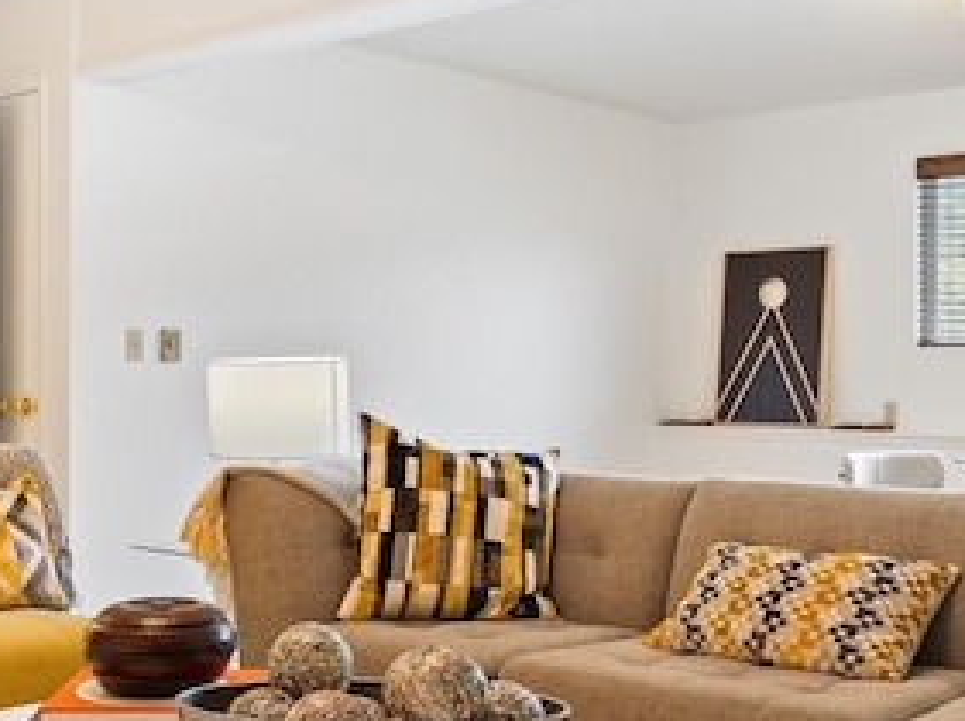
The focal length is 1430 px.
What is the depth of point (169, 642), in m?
2.03
